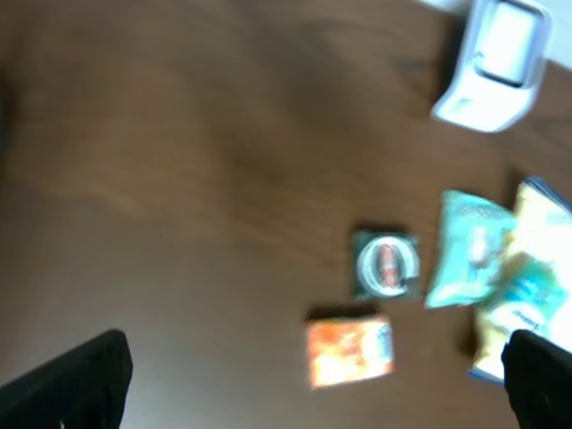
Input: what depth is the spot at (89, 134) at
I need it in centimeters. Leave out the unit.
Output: 35.8
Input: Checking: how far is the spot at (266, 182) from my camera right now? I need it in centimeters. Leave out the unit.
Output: 38.0
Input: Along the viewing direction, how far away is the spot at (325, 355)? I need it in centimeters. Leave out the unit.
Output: 33.0
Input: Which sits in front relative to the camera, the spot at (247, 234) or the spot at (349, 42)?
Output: spot at (247, 234)
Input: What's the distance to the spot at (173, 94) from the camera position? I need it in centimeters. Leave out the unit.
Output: 37.9
